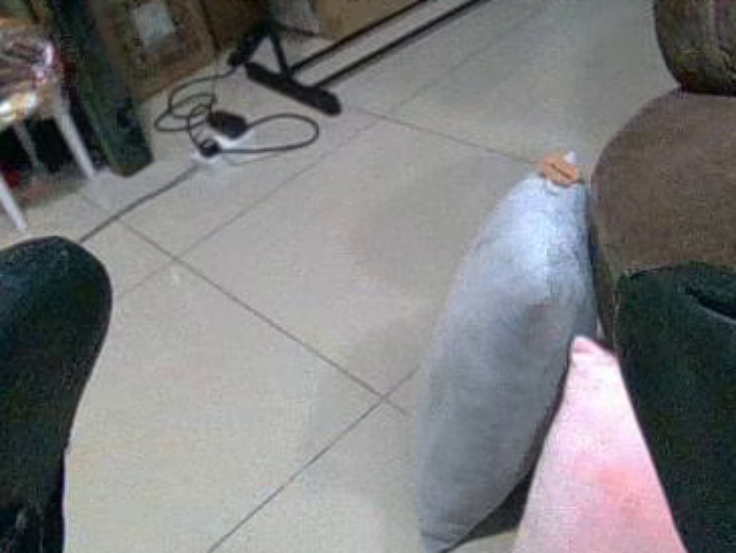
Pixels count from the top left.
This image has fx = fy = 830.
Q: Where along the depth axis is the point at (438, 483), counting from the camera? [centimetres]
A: 92.6cm
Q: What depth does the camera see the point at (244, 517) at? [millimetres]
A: 1042mm
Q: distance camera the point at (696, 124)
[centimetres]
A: 82.3cm
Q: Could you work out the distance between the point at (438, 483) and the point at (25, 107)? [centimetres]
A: 111.1cm
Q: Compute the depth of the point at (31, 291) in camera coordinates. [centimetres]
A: 8.0cm
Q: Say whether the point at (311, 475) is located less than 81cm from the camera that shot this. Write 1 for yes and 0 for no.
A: 0
